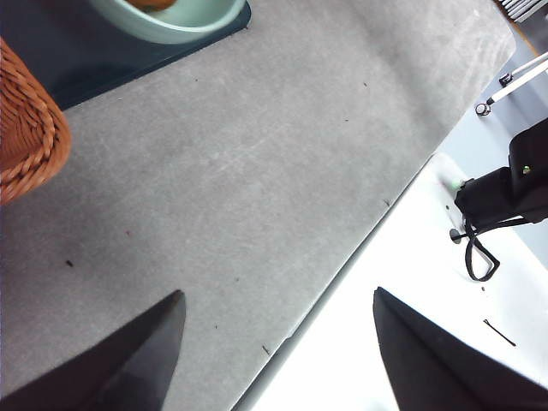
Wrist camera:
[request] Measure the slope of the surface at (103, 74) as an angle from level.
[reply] 1°.
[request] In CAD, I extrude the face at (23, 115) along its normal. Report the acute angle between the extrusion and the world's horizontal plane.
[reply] 30°.
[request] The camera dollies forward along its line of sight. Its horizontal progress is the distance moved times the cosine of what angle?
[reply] 55°.
